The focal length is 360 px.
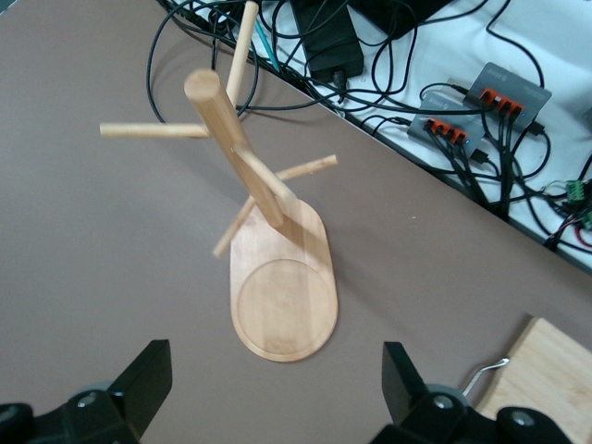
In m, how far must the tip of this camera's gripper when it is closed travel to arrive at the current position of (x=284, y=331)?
0.29

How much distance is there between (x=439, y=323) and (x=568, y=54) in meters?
0.46

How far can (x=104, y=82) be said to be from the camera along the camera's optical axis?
1.986ft

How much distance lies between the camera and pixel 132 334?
0.48 meters

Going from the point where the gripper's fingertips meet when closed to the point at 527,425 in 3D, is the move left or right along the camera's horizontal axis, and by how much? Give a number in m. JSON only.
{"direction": "right", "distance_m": 0.070}

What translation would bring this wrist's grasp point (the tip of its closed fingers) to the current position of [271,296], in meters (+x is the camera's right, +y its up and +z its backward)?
(-0.025, -0.029, -0.299)

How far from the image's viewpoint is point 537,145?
49.9cm

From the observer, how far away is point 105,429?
8.6cm

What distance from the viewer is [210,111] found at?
0.784ft

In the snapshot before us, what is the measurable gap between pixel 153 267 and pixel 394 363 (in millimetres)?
442

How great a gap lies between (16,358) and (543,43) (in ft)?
2.93

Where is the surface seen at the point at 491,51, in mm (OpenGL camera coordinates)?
(301, 273, -555)

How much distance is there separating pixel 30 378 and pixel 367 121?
58.9 centimetres

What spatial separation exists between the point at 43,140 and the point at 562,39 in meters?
0.84

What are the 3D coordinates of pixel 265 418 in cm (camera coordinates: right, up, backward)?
(-4.0, -23.3, -43.1)

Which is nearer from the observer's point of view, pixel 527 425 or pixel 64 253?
pixel 527 425

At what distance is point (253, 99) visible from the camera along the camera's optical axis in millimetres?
564

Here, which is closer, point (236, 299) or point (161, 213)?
point (236, 299)

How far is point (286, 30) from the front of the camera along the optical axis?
588mm

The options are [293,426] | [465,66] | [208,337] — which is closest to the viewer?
[293,426]

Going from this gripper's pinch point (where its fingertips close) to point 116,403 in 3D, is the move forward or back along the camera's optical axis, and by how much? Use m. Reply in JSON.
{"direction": "back", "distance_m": 0.054}

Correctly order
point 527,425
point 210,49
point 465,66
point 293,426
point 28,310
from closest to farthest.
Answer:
point 527,425 < point 293,426 < point 28,310 < point 465,66 < point 210,49

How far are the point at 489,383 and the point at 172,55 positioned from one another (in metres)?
0.68

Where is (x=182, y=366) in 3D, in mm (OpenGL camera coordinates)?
(-149, -181, -459)

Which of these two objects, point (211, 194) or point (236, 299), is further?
point (211, 194)

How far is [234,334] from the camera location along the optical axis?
46.4cm

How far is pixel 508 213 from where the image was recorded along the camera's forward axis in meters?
0.48
